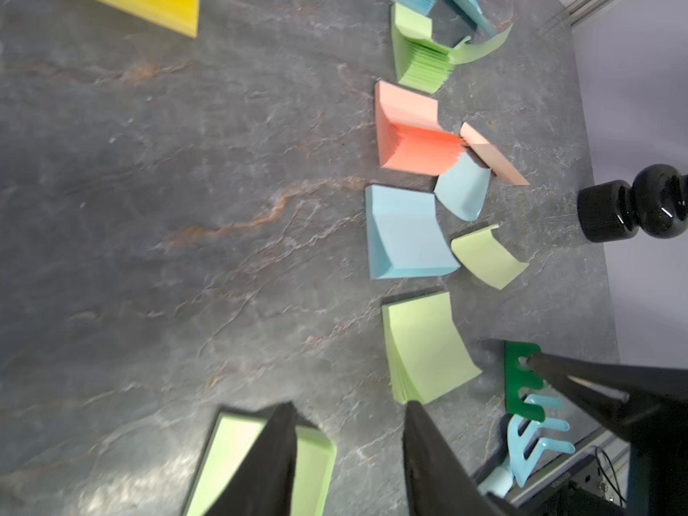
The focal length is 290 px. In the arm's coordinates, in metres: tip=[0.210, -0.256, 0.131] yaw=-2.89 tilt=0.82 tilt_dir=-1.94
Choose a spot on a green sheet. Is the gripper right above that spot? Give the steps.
Green sheet: pixel (432, 366)
Spot straight below the gripper: (251, 363)
Offset right in the picture ~ 0.142 m
Offset up in the picture ~ -0.012 m
Picture right, in the arm's axes = (cos(yaw), sin(yaw)) = (cos(-2.89), sin(-2.89)) = (-0.969, -0.249)
Picture up, in the arm's axes = (-sin(yaw), cos(yaw)) = (0.249, -0.969)
Move = offset right * picture right + offset up * picture up = 0.142 * (-0.969, -0.249) + (-0.012) * (0.249, -0.969) = (-0.141, -0.024) m
Target = tip + move = (0.210, -0.256) + (-0.141, -0.024) = (0.069, -0.280) m
Length of the move = sqrt((-0.141)**2 + (-0.024)**2) = 0.143 m
Lined up (within 0.02 m)? 0.143 >= 0.02, so no
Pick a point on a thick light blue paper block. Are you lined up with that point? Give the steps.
Thick light blue paper block: pixel (409, 251)
Spot straight below the gripper: (251, 363)
Offset right in the picture ~ 0.117 m
Offset up in the picture ~ 0.076 m
Picture right, in the arm's axes = (cos(yaw), sin(yaw)) = (cos(-2.89), sin(-2.89)) = (-0.969, -0.249)
Picture up, in the arm's axes = (-sin(yaw), cos(yaw)) = (0.249, -0.969)
Move = offset right * picture right + offset up * picture up = 0.117 * (-0.969, -0.249) + 0.076 * (0.249, -0.969) = (-0.094, -0.103) m
Target = tip + move = (0.210, -0.256) + (-0.094, -0.103) = (0.116, -0.359) m
Length of the move = sqrt((-0.094)**2 + (-0.103)**2) = 0.139 m
Lined up (within 0.02 m)? 0.139 >= 0.02, so no
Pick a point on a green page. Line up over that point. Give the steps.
Green page: pixel (481, 253)
Spot straight below the gripper: (251, 363)
Offset right in the picture ~ 0.239 m
Offset up in the picture ~ 0.088 m
Picture right, in the arm's axes = (cos(yaw), sin(yaw)) = (cos(-2.89), sin(-2.89)) = (-0.969, -0.249)
Picture up, in the arm's axes = (-sin(yaw), cos(yaw)) = (0.249, -0.969)
Move = offset right * picture right + offset up * picture up = 0.239 * (-0.969, -0.249) + 0.088 * (0.249, -0.969) = (-0.210, -0.145) m
Target = tip + move = (0.210, -0.256) + (-0.210, -0.145) = (0.000, -0.401) m
Length of the move = sqrt((-0.210)**2 + (-0.145)**2) = 0.255 m
Lined up to begin with (within 0.02 m)? 0.255 >= 0.02, so no
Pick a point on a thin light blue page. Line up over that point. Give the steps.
Thin light blue page: pixel (461, 188)
Spot straight below the gripper: (251, 363)
Offset right in the picture ~ 0.217 m
Offset up in the picture ~ 0.155 m
Picture right, in the arm's axes = (cos(yaw), sin(yaw)) = (cos(-2.89), sin(-2.89)) = (-0.969, -0.249)
Picture up, in the arm's axes = (-sin(yaw), cos(yaw)) = (0.249, -0.969)
Move = offset right * picture right + offset up * picture up = 0.217 * (-0.969, -0.249) + 0.155 * (0.249, -0.969) = (-0.172, -0.204) m
Target = tip + move = (0.210, -0.256) + (-0.172, -0.204) = (0.038, -0.460) m
Length of the move = sqrt((-0.172)**2 + (-0.204)**2) = 0.267 m
Lined up to begin with (within 0.02 m)? 0.267 >= 0.02, so no
